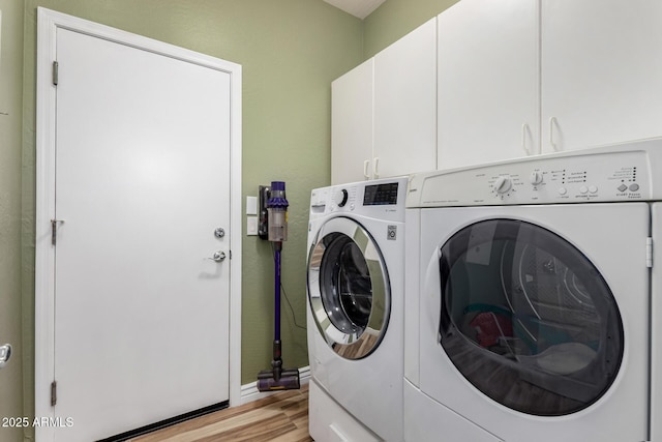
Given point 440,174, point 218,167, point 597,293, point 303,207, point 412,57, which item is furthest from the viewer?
point 303,207

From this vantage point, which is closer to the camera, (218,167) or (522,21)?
(522,21)

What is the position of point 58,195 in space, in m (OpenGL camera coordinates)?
(-1.28, 0.12, -1.40)

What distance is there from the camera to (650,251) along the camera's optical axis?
22.4 inches

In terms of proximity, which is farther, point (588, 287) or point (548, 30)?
point (548, 30)

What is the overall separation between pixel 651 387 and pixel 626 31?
3.05 ft

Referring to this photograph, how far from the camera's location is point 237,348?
1870 millimetres

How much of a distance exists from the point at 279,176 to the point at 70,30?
4.06 ft

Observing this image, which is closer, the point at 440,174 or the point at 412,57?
the point at 440,174

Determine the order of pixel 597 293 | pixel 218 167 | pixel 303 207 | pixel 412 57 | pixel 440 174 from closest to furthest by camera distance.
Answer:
1. pixel 597 293
2. pixel 440 174
3. pixel 412 57
4. pixel 218 167
5. pixel 303 207

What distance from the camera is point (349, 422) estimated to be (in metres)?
1.28

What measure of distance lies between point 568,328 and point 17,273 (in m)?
1.96

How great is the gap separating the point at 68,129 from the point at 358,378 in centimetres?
174

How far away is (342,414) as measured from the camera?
52.1 inches

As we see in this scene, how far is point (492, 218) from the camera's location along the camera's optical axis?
81cm

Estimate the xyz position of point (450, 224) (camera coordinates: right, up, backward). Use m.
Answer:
(0.36, -0.01, -0.91)

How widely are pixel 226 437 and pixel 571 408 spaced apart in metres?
1.59

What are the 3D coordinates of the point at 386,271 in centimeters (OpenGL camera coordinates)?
(21, -19, -112)

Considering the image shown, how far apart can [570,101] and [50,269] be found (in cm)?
220

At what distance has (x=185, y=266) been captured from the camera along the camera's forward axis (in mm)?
1721

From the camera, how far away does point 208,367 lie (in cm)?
179

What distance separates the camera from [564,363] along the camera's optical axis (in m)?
0.70

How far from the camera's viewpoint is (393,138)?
161cm
